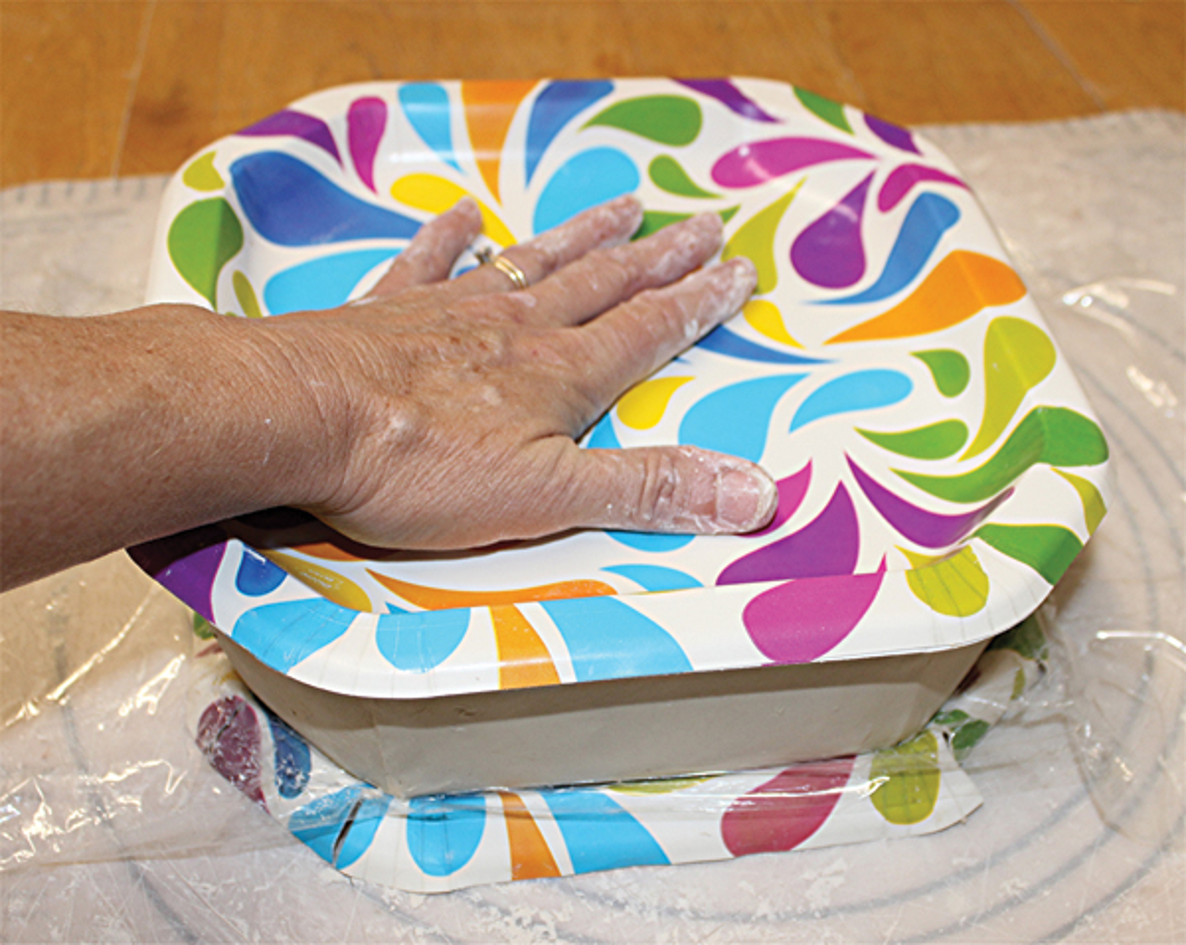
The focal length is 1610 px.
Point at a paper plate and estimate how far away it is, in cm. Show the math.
Pixel: (785, 388)
Edges: (153, 293), (1101, 443)
Apparent size = sqrt((1101 - 153)^2 + (443 - 293)^2) = 960 px
Actual size ≈ 25.5 cm
Distance from the camera = focal length * actual size / apparent size = 1610 * 25.5 / 960 = 42.8 cm
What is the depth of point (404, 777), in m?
0.378
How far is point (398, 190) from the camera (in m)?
0.488
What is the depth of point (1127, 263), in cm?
55.9
